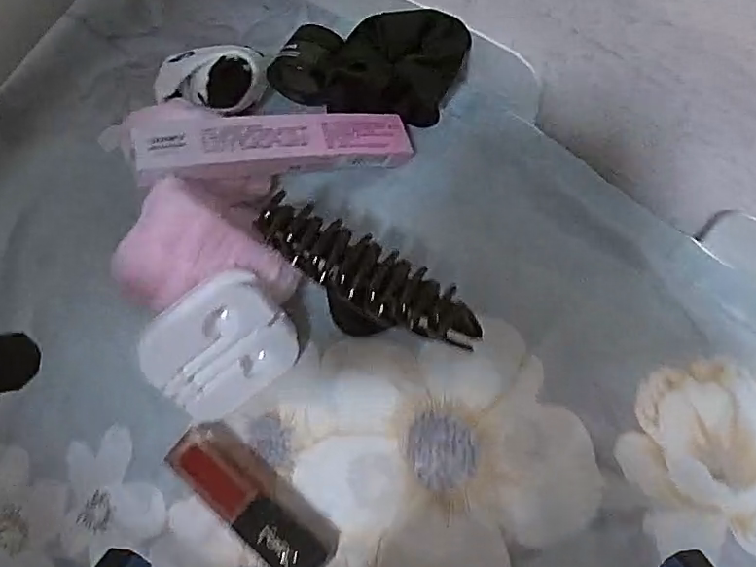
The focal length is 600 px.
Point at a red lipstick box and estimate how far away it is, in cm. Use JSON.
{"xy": [256, 507], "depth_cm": 23.8}
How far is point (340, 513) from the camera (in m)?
0.242
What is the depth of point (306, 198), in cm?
27.5
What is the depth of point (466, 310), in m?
0.242
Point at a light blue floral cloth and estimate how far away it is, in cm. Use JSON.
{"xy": [498, 443], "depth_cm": 24.2}
